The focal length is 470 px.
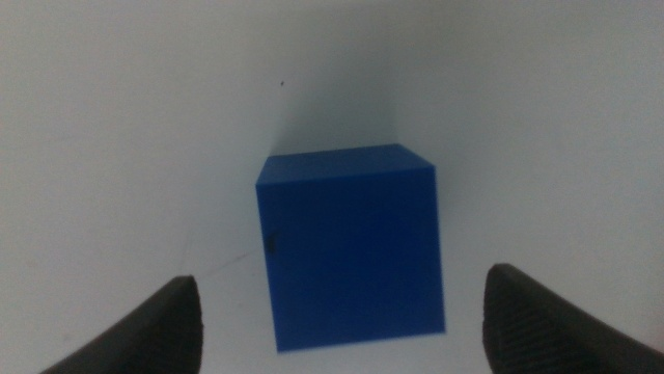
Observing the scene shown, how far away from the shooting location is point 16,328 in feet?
0.604

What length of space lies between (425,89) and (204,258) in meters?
0.106

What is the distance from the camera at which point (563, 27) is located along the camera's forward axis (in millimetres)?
175

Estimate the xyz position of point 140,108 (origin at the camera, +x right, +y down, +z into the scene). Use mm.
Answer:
(-71, -29, 170)

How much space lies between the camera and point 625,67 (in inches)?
7.03

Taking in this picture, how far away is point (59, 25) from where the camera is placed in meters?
0.164

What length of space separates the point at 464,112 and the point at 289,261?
91mm

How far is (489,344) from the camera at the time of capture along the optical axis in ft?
0.381

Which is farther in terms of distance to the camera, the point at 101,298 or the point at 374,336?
the point at 101,298

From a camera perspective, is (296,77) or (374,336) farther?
(296,77)

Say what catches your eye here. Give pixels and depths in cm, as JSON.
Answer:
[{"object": "blue cube", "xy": [352, 244], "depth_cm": 13.2}]

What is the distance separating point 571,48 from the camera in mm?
176

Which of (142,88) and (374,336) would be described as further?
(142,88)

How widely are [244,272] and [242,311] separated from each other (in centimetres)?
1.6

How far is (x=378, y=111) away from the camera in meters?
0.175

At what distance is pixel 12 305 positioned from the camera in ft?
0.598

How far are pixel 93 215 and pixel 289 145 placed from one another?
7.8cm

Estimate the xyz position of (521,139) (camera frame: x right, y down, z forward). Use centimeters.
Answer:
(7.1, -1.9, 18.1)
